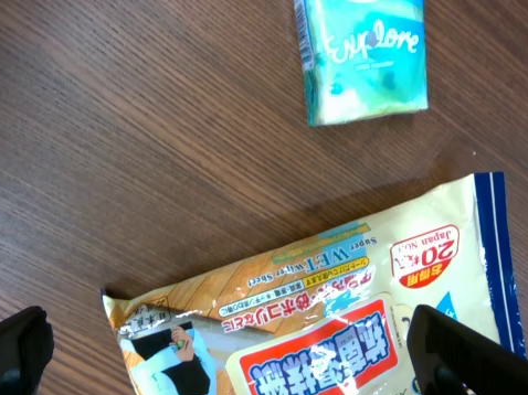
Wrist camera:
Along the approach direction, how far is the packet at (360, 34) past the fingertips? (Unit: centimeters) 10.2 cm
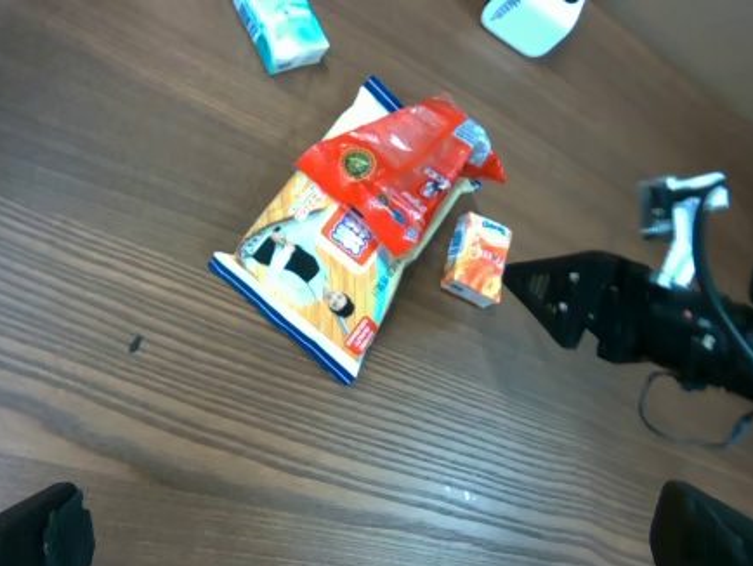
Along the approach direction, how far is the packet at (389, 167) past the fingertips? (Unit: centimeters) 36.9 cm
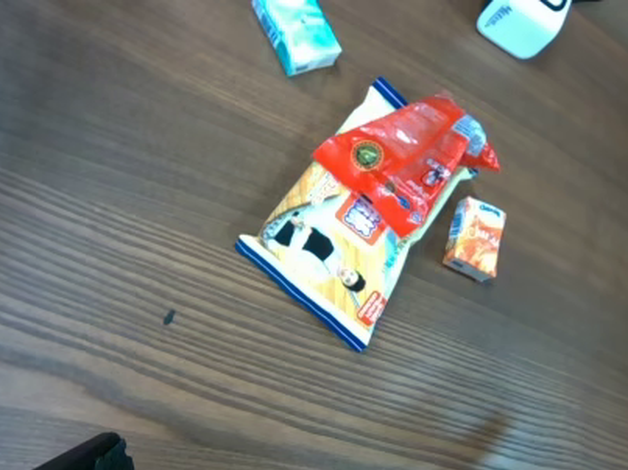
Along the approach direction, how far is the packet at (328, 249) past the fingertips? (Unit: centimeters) 31.1 cm
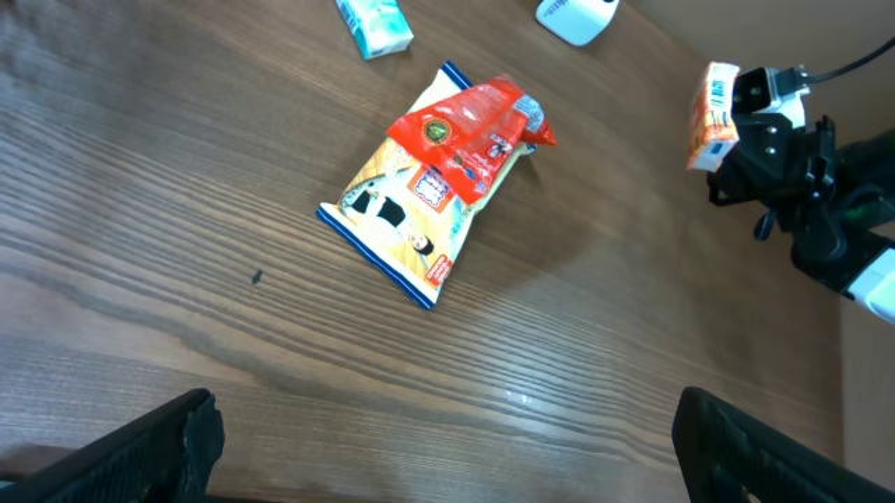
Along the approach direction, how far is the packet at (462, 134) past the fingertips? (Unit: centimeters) 36.9 cm
